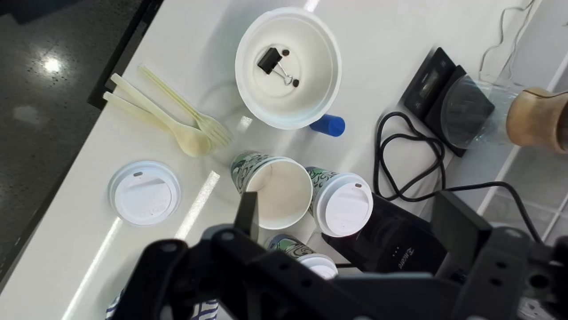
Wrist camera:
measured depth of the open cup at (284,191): 0.42 m
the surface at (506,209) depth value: 0.58 m
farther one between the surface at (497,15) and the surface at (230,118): the surface at (497,15)
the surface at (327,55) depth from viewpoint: 0.46 m
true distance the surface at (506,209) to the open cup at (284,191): 0.43 m
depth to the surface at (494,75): 0.66 m
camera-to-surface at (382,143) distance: 0.59 m
